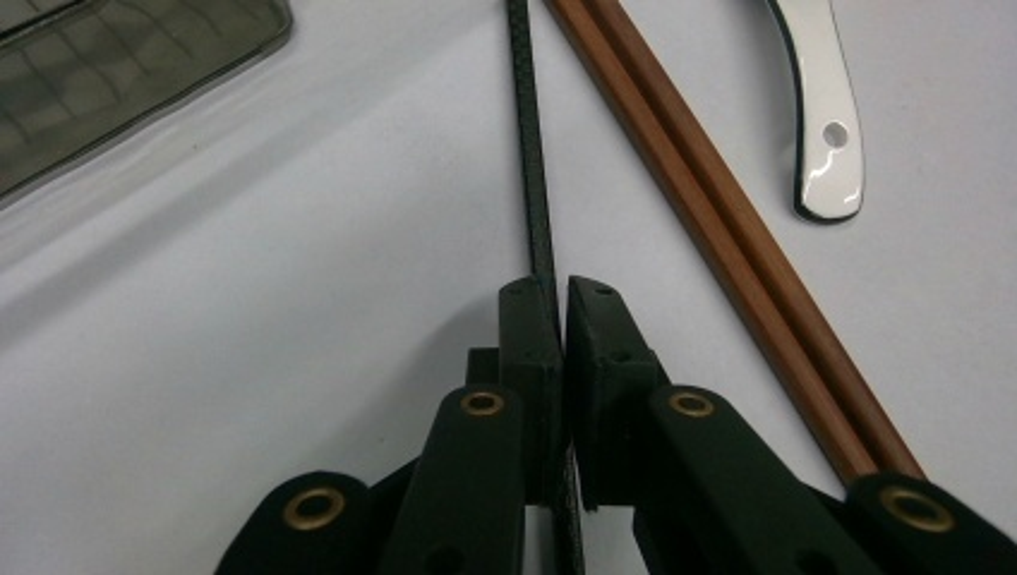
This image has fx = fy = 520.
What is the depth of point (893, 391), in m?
0.12
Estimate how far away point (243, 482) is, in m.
0.10
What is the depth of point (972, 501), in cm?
10.8
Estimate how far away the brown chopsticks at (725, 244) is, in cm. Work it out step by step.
True span ~ 1.6 cm
Edge pixels: (704, 258), (761, 222)
Span in pixels = sqrt((761 - 704)**2 + (258 - 222)**2) = 67 px
Distance = focal length * true span / span in pixels = 520 * 1.6 / 67 = 12.4 cm
